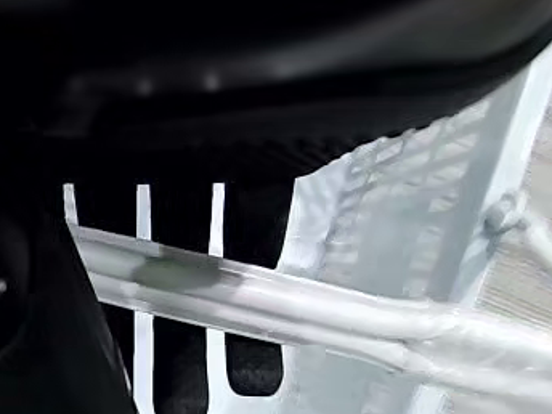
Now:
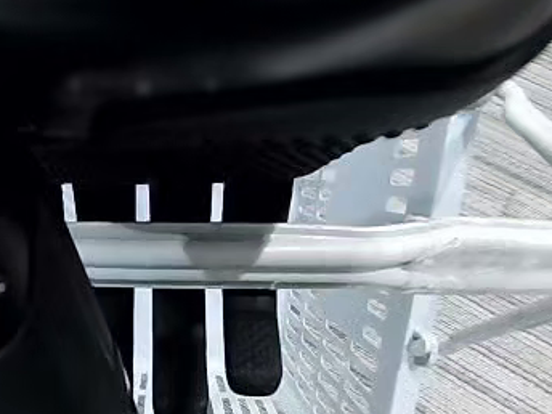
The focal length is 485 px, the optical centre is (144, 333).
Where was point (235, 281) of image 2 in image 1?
moved
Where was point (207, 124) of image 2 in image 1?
on the gripper
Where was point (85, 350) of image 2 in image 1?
on the gripper
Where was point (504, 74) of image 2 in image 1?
on the gripper
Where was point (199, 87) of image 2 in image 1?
on the gripper
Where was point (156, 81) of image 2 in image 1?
on the gripper
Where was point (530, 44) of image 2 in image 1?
on the gripper
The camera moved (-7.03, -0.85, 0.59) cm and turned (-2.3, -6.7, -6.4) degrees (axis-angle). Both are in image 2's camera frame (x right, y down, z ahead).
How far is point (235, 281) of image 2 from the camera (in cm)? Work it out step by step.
Match in image 1: it moved, so can't triangulate
Depth ≈ 10.0 cm
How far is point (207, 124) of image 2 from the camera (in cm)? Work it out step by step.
Match in image 1: it moves with the camera, so can't triangulate
Depth ≈ 5.8 cm
